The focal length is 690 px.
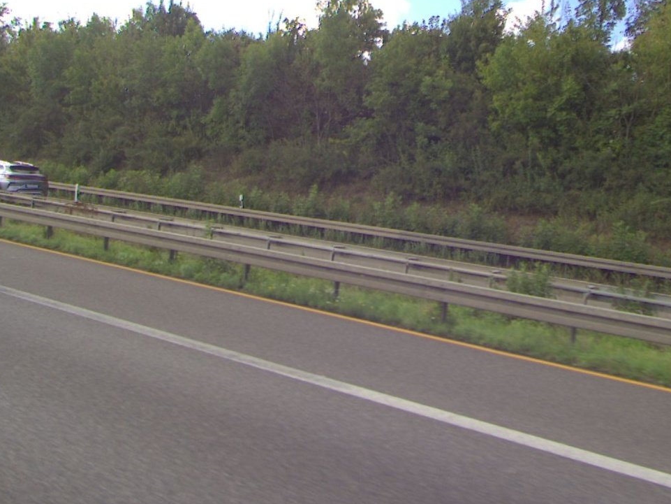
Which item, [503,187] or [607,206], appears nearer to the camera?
[607,206]

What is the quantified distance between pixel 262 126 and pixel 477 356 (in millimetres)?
28003

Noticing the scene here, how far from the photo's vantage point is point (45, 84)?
145 feet

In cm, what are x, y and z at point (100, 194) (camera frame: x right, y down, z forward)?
(-1178, -279, 3519)

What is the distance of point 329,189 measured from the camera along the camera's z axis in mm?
30638

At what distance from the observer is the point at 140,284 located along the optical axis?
37.4 feet

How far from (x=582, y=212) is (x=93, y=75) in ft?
103

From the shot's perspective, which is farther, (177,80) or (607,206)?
(177,80)

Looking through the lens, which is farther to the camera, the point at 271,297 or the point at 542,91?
the point at 542,91

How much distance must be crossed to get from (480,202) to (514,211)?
135 centimetres

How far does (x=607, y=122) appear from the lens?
83.5 feet

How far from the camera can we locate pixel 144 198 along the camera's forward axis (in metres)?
33.5

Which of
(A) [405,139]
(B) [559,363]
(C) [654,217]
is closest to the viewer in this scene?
(B) [559,363]

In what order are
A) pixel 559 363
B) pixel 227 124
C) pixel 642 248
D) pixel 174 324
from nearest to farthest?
1. pixel 174 324
2. pixel 559 363
3. pixel 642 248
4. pixel 227 124

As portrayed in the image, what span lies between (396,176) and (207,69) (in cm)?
1365

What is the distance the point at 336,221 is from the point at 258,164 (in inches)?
280

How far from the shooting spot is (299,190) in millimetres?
31159

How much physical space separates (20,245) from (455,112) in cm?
1994

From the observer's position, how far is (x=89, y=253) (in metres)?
14.5

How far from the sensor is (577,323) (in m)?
9.09

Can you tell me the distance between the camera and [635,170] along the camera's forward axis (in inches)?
968

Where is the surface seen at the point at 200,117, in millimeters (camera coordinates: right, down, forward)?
(-7199, -6920, 36905)

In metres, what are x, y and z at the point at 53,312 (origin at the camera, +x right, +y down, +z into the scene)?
(-3.19, 0.66, 8.01)
